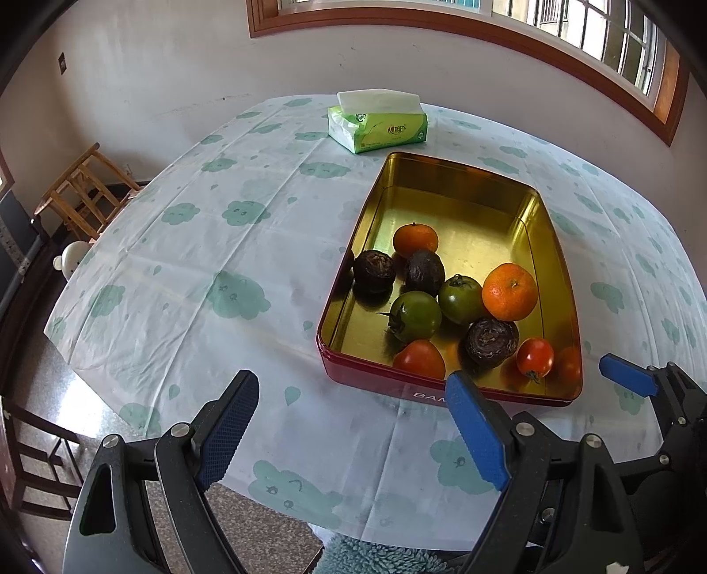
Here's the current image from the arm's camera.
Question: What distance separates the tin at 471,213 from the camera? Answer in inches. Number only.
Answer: 10.9

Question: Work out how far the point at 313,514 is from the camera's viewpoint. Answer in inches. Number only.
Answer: 5.2

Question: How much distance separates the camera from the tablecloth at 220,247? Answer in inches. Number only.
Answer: 10.1

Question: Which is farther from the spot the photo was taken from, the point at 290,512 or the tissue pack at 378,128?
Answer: tissue pack at 378,128

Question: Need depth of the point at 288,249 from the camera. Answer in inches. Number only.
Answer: 9.9

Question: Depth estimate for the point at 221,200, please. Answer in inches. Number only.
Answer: 11.9

